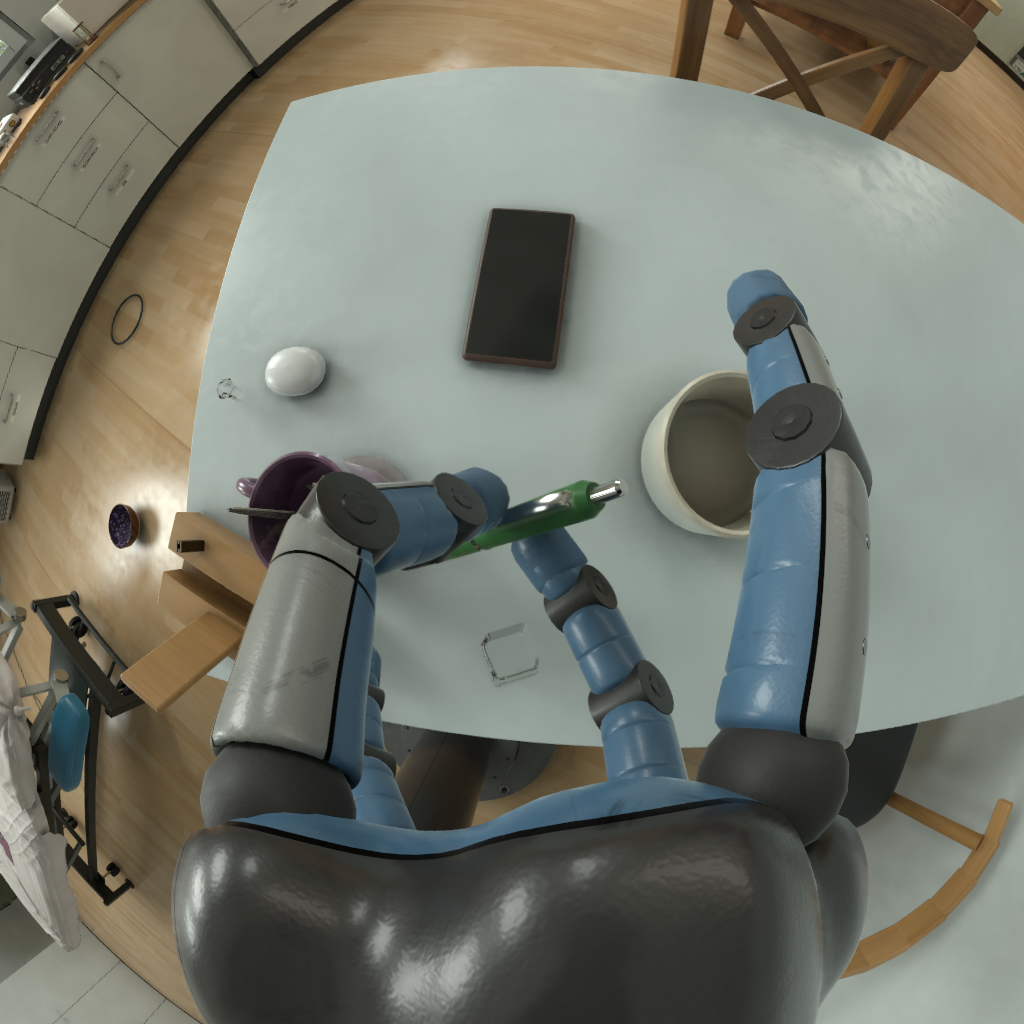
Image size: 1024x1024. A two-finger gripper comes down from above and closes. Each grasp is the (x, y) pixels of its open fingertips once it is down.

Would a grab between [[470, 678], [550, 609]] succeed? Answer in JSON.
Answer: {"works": true}

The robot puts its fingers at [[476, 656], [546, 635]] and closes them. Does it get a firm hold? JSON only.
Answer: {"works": true}

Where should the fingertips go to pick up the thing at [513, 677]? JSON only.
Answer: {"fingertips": [[478, 660], [546, 637]]}

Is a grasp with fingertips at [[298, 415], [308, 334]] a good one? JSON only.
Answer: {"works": true}

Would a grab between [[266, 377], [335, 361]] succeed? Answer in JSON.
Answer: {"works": true}

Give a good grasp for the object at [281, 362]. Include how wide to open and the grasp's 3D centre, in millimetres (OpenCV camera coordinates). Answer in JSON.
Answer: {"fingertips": [[299, 408], [300, 341]], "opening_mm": 65, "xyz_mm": [-191, -124, 371]}

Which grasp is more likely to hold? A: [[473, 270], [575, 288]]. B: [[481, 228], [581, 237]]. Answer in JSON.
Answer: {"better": "A", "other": "off_balance"}

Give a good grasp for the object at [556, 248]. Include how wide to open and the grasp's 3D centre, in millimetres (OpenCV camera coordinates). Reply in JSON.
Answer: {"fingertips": [[470, 280], [575, 290]], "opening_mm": 90, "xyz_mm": [9, -192, 357]}

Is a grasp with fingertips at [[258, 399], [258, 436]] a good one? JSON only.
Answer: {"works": false, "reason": "misses"}

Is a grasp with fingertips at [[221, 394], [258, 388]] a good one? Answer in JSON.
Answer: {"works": true}

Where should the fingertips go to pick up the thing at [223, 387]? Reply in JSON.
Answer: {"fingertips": [[237, 410], [240, 375]]}

